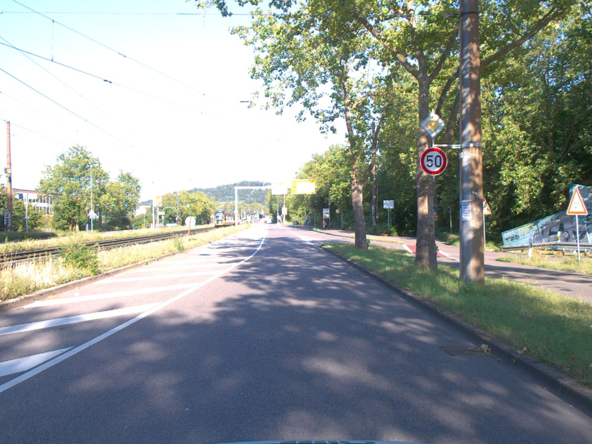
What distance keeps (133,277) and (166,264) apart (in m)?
4.96

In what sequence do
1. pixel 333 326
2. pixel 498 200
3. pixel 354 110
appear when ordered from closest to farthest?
pixel 333 326
pixel 354 110
pixel 498 200

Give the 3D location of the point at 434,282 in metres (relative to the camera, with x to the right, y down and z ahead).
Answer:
(2.92, 1.21, 12.57)

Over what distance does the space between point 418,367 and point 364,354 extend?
2.58 ft

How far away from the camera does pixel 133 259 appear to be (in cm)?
1954

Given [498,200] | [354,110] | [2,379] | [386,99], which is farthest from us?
[498,200]

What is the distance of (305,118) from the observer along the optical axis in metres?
26.4

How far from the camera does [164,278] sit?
15796mm

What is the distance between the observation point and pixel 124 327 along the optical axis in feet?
28.2

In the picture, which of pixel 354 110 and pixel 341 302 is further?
pixel 354 110

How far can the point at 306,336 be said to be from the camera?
26.1 feet

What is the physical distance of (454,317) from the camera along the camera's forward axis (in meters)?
8.99

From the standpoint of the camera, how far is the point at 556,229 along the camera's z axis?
34.3 meters

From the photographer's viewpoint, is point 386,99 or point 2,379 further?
point 386,99

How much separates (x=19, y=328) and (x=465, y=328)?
6286mm

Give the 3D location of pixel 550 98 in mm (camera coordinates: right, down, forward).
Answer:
(15508, -7157, 36345)

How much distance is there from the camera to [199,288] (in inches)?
537

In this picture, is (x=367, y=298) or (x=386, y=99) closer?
(x=367, y=298)

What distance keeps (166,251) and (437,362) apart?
65.3 ft

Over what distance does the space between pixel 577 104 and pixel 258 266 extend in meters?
27.2

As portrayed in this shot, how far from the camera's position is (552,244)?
108 feet

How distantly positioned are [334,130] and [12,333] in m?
23.5

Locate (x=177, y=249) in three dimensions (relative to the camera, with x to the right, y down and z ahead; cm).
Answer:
(-539, 121, 2713)
